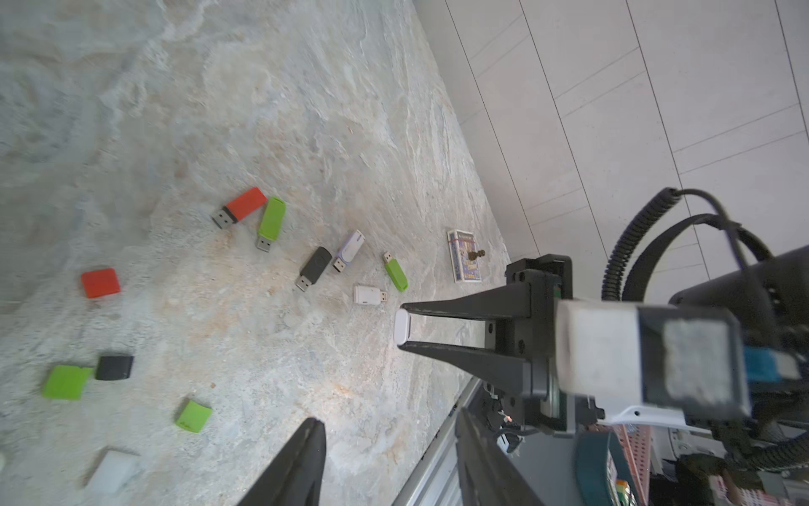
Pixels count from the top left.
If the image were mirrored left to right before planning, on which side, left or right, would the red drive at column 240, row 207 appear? Right
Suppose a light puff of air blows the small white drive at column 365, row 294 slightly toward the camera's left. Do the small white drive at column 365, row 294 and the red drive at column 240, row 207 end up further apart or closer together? Closer together
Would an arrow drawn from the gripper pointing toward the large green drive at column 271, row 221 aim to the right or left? Left
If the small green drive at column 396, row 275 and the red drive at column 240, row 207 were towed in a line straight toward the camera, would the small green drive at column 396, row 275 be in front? No
